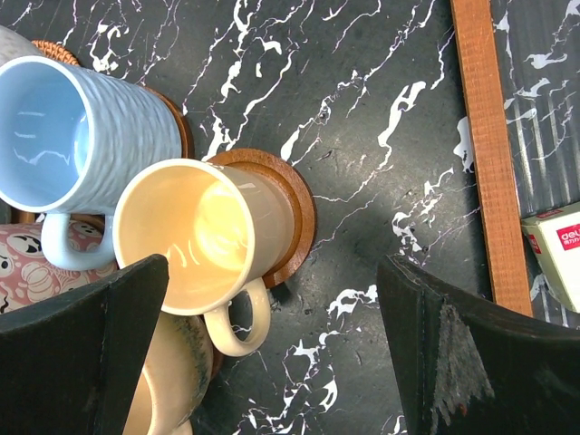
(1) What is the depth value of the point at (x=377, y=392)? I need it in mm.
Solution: From where the picture was taken, the point at (x=377, y=392) is about 270 millimetres away.
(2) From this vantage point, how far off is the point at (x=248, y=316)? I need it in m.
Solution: From where the picture was taken, the point at (x=248, y=316) is about 0.289 metres away.
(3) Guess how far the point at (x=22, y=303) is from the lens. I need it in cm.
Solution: Along the camera's viewing axis, the point at (x=22, y=303) is 20.8 centimetres out.
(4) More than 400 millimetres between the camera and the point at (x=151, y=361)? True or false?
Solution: false
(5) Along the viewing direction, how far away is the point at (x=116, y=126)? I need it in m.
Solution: Along the camera's viewing axis, the point at (x=116, y=126) is 0.211 metres out.
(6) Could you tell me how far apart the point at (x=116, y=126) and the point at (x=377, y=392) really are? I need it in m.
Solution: The distance separating the point at (x=116, y=126) and the point at (x=377, y=392) is roughly 0.260 metres.
